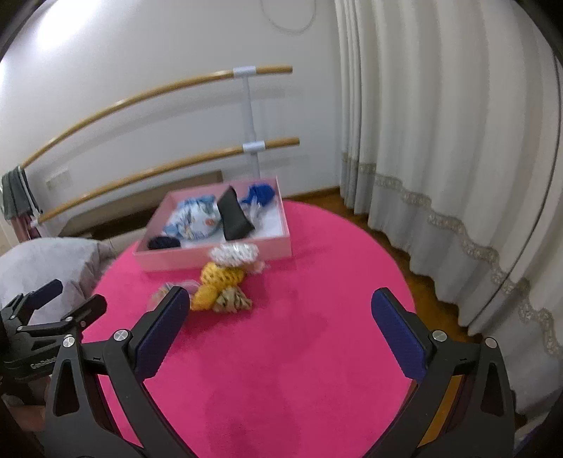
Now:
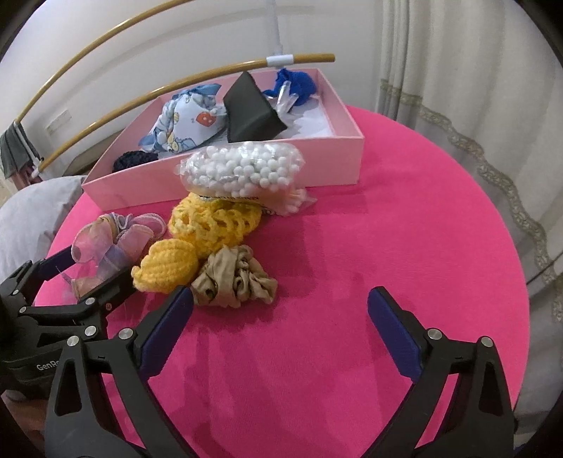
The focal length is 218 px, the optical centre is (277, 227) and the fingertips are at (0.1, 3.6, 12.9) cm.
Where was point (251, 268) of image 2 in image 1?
[241, 295]
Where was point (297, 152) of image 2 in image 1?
[256, 248]
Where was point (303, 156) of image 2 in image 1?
[259, 249]
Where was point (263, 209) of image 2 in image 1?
[244, 271]
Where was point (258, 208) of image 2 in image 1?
[242, 271]
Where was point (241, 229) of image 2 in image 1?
[236, 281]
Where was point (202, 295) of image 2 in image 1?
[221, 306]
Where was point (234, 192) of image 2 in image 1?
[233, 264]
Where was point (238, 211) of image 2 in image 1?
[234, 273]
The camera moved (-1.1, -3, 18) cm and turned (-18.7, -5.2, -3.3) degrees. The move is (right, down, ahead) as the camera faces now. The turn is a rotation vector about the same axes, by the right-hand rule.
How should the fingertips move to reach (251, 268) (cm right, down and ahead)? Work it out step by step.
Same point in image 1: (241, 295)
Lens distortion: too large to triangulate
Estimated depth: about 12.6 cm
Right of the camera = (x - centre x) * depth / focal length = (251 - 277) * 12.6 / 218 = -1.5 cm
Down from the camera = (y - centre y) * depth / focal length = (268 - 227) * 12.6 / 218 = 2.4 cm
Offset = (right, down, depth) - fingertips = (-1.5, 2.4, 12.6) - (0.1, 3.6, 12.9) = (-1.6, -1.2, -0.3) cm
If I closed now, would that point be between the fingertips? maybe
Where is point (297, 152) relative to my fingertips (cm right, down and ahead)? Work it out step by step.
Same point in image 1: (256, 248)
Lens distortion: too large to triangulate
Estimated depth: about 10.9 cm
Right of the camera = (x - centre x) * depth / focal length = (297 - 277) * 10.9 / 218 = 1.0 cm
Down from the camera = (y - centre y) * depth / focal length = (152 - 227) * 10.9 / 218 = -3.8 cm
Offset = (right, down, depth) - fingertips = (1.0, -3.8, 10.9) - (0.1, 3.6, 12.9) = (0.9, -7.4, -2.0) cm
If I closed now, would that point be between the fingertips? no
